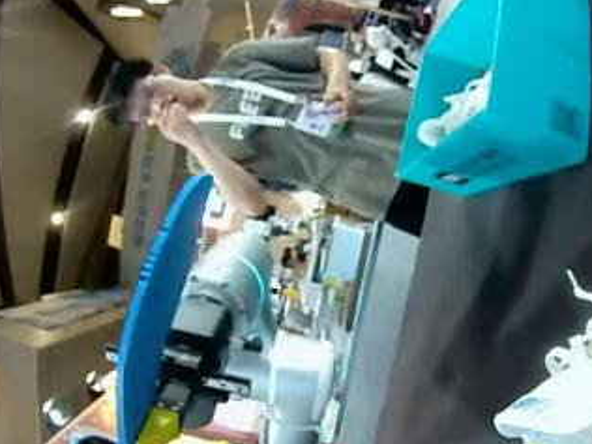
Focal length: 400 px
Estimate depth: the point at (585, 38). Answer in a sentence.
Judging by eye, the point at (585, 38) is 37.5cm from the camera.

how far past the point at (158, 392) is the point at (493, 212), depth-wise
Answer in a sentence.
Along the optical axis, the point at (493, 212) is offset behind the point at (158, 392) by 31.9cm.

Estimate how far from the lens the point at (491, 2) is. Answer in a sentence.
The distance from the camera to the point at (491, 2) is 52.3cm.

Report the depth value at the point at (356, 311). Answer in a sentence.
The depth of the point at (356, 311) is 141.2cm.

Not the pixel distance, the real one: how far is the point at (585, 38) from the point at (107, 27)? Answer in a sentence.
The distance separating the point at (585, 38) and the point at (107, 27) is roughly 723.9cm.

how far away is the point at (107, 27) from the camera in this shot
Answer in a sentence.
The range from the camera to the point at (107, 27) is 569.4cm.

What's the camera's distance to the point at (77, 141)? Answer in a sentence.
The distance from the camera to the point at (77, 141) is 587.6cm.

What is the direct line distance between the point at (493, 212) and the point at (491, 2)? Answer in a sentence.
Between the point at (493, 212) and the point at (491, 2), the distance is 36.2cm.

